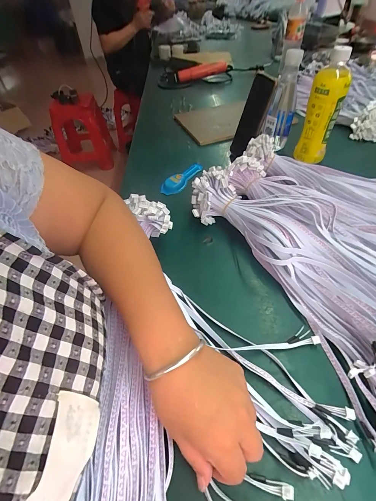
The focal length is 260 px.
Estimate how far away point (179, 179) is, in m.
0.56
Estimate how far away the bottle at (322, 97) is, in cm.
53.3
